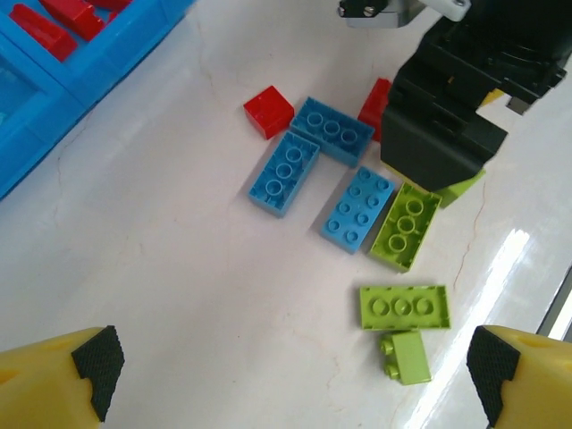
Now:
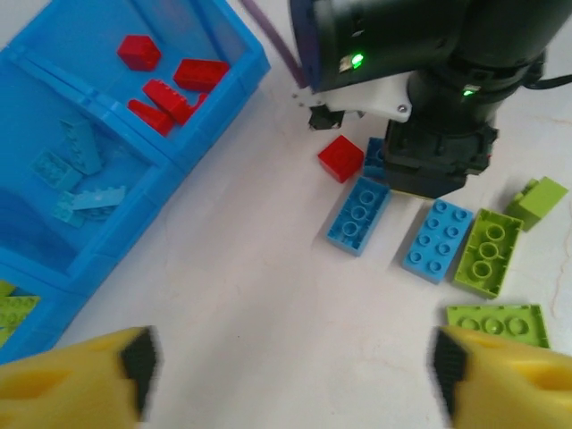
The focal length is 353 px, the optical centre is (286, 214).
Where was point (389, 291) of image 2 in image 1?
[304, 259]
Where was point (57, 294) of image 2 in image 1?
out of view
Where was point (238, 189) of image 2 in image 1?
[150, 134]
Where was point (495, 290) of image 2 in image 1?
[407, 265]
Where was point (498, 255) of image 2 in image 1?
[414, 229]
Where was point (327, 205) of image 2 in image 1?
[250, 162]
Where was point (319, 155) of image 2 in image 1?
[246, 106]
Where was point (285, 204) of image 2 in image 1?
[203, 156]
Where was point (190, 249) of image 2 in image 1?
[88, 198]
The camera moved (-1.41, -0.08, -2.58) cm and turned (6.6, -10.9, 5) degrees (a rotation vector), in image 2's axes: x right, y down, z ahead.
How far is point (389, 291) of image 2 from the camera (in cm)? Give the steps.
In image 1: (304, 259)
Lens distortion: small
Corrected for the turn = (304, 259) rotated by (-6.6, 10.9, -5) degrees = (380, 298)
Disparity in x = 380 - 389 = -9 px, too small to triangulate
Depth ≈ 29.3 cm
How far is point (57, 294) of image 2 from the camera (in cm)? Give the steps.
In image 1: out of view, so can't triangulate
Depth ≈ 30.9 cm
